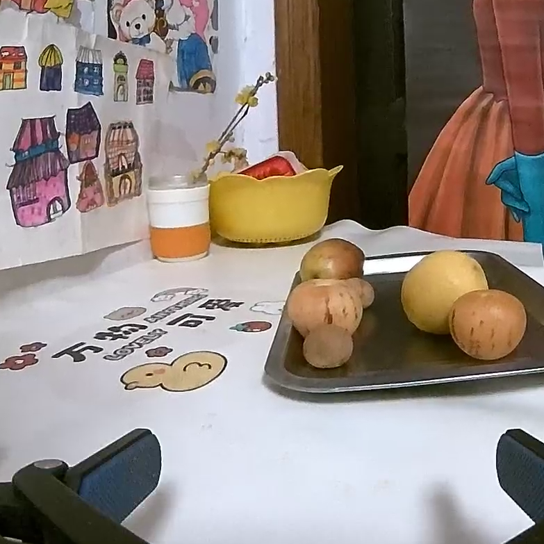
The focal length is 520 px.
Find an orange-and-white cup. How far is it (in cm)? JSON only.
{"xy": [177, 198], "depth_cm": 62.0}
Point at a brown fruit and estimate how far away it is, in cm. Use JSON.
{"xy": [486, 320], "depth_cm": 28.6}
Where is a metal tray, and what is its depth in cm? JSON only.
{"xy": [393, 355], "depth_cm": 33.0}
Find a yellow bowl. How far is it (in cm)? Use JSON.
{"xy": [274, 210], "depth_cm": 67.7}
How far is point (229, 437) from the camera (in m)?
0.239
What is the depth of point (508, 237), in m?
0.995
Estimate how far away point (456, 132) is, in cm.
96.3
